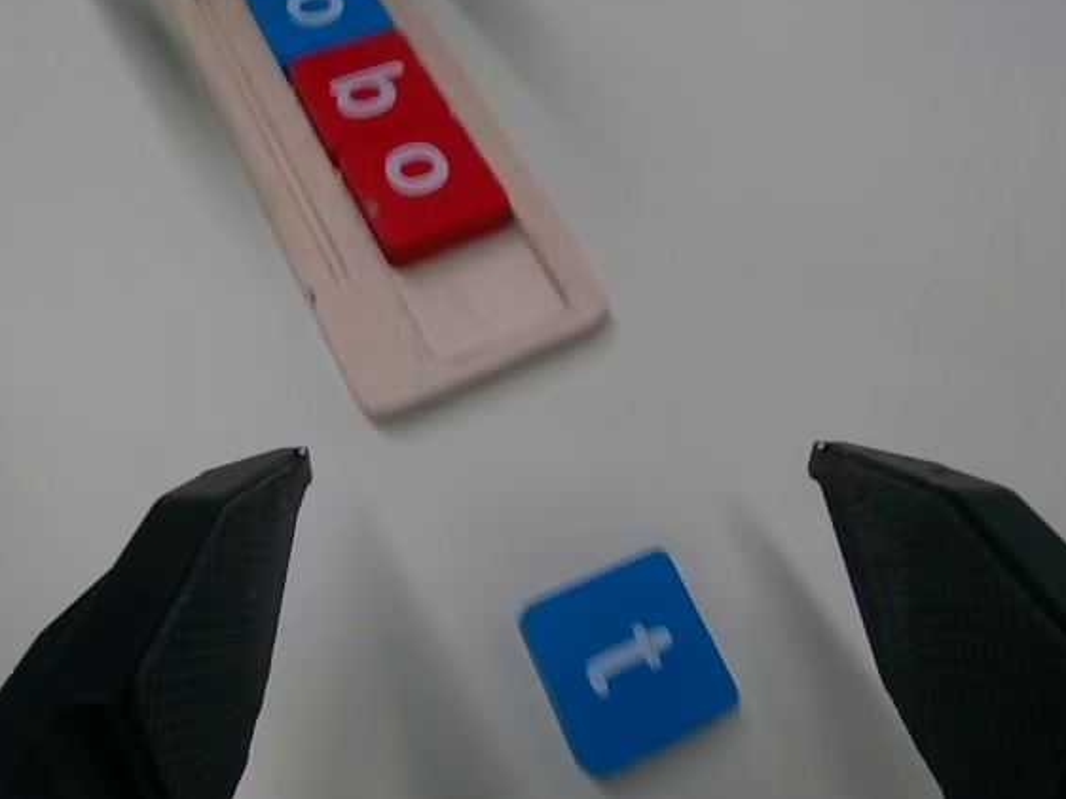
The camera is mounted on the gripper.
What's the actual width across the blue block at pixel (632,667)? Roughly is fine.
33 mm.

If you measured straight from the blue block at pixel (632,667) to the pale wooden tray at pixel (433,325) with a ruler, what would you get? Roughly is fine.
82 mm.

